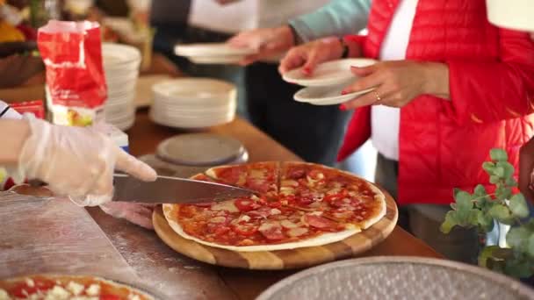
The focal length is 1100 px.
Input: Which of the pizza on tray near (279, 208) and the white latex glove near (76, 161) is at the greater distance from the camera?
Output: The pizza on tray
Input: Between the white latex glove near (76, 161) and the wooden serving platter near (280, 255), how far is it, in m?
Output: 0.31 metres
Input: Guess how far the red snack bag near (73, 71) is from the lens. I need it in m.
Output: 1.82 metres
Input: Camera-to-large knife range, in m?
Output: 1.63 metres
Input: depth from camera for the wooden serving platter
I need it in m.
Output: 1.50 metres
